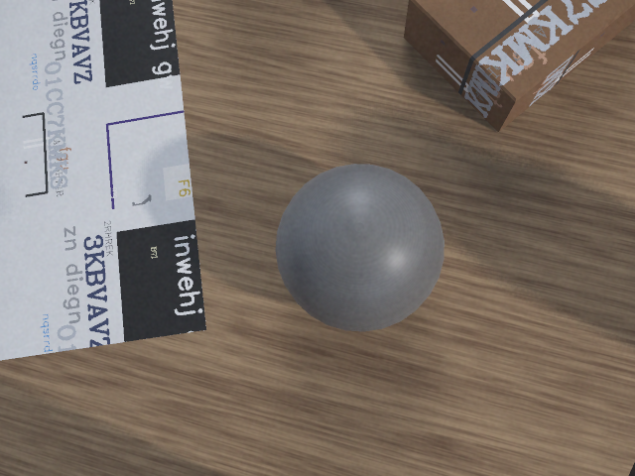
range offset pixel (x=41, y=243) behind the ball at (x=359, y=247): 6.5 centimeters
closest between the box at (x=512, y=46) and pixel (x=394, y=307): pixel (x=394, y=307)
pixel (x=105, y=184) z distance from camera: 26.2 centimeters
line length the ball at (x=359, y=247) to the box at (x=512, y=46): 10.0 centimeters
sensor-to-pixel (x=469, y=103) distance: 26.1 centimeters
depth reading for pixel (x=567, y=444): 23.0 centimeters
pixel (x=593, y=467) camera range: 22.8 centimeters
